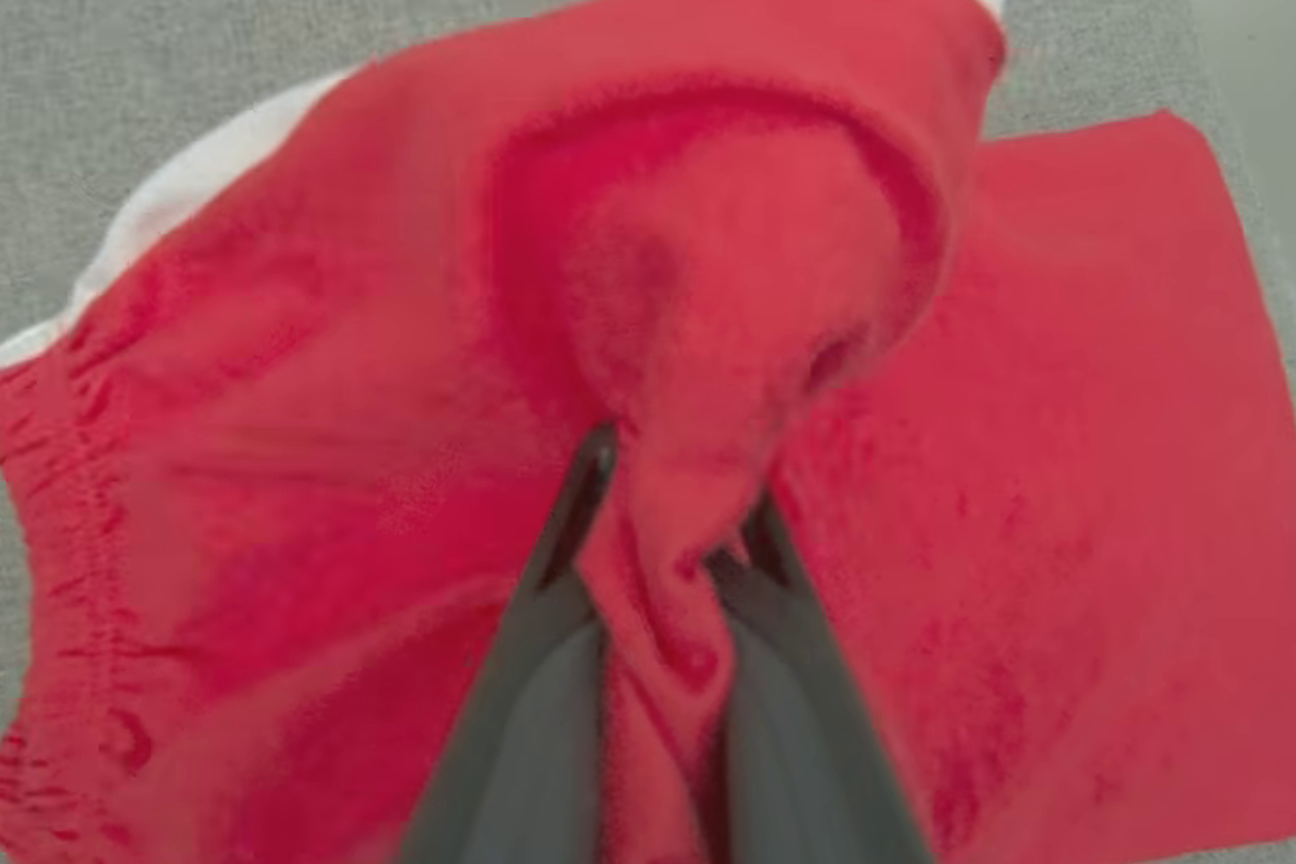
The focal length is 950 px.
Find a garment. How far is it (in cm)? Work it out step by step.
Location: (973, 399)
Opposite edges: (6, 737), (1268, 325)
Apparent size = √((1268 - 6)² + (737 - 325)²) = 1328 px
Real size ≈ 26.6 cm
Depth = focal length · real size / apparent size = 950 · 26.6 / 1328 = 19.0 cm
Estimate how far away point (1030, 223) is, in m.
0.194
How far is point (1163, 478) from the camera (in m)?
0.189
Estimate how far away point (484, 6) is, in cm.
20.9
